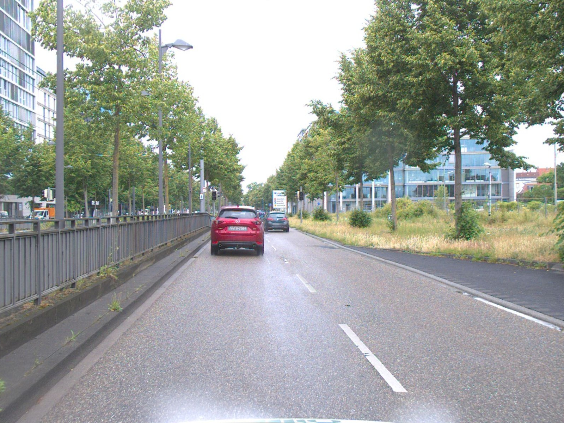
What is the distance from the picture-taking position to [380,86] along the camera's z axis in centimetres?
2466

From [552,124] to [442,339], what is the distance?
1180 cm

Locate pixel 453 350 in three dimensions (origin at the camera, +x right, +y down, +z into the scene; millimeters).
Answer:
(1903, 1464, 6371)

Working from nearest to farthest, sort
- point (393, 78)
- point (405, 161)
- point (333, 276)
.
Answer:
point (333, 276), point (393, 78), point (405, 161)

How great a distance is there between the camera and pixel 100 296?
28.5 ft

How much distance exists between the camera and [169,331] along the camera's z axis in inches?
287

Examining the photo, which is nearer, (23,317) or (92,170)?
(23,317)

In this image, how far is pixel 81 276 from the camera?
8.23m

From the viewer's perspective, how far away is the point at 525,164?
23.4 m

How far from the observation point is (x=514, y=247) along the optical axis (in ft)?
52.0

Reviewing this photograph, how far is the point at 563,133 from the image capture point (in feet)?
51.7

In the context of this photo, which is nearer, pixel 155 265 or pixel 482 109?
pixel 155 265

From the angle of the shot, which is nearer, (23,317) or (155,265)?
(23,317)

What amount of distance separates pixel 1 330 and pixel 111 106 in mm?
7008

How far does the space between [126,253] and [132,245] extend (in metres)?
0.65

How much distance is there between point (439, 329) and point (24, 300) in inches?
201

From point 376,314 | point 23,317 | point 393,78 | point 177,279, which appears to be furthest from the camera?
point 393,78

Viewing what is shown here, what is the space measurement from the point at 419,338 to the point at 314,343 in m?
1.34

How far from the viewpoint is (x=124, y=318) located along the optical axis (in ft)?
25.8

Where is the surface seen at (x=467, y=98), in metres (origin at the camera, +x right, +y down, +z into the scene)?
(7.58, -4.40, 23.46)

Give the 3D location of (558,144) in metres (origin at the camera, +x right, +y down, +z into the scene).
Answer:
(7.54, -1.74, 15.73)

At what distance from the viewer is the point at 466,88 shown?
952 inches

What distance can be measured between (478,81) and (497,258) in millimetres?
7646
